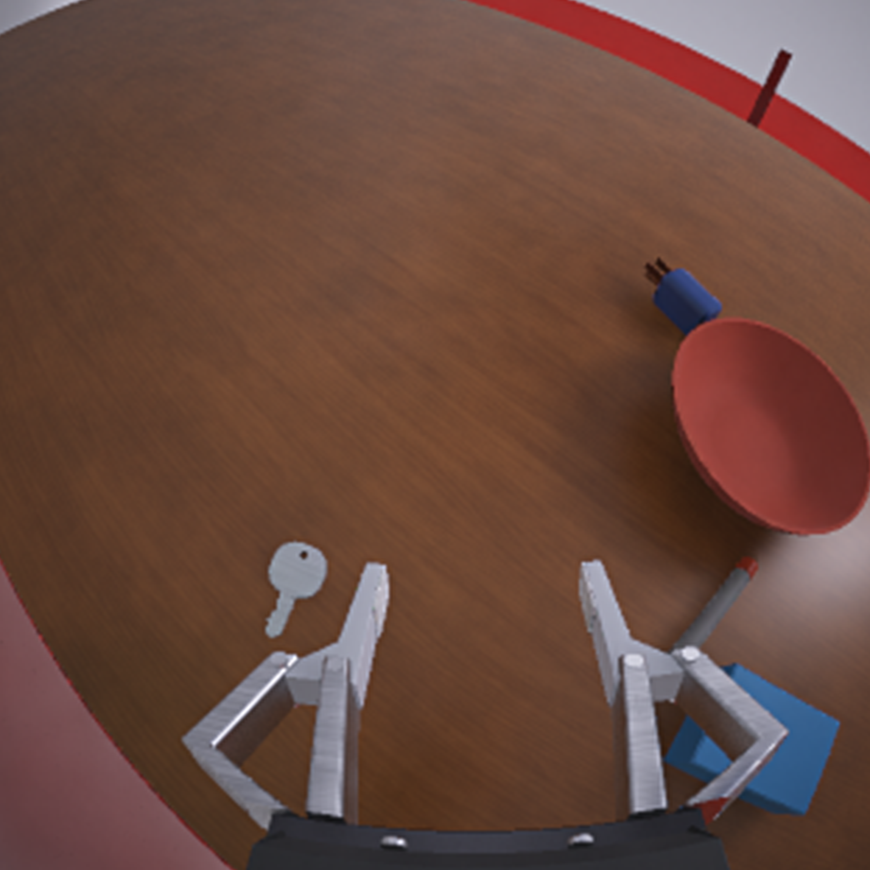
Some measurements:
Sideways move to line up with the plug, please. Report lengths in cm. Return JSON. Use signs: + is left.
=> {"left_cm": -13.9}
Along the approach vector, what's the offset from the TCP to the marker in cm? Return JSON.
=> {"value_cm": 5.5}
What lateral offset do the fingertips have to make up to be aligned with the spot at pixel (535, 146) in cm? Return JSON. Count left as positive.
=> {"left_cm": -5.5}
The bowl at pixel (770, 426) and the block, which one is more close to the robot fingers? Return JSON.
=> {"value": "block"}
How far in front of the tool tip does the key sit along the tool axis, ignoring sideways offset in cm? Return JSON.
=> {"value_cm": 5.1}
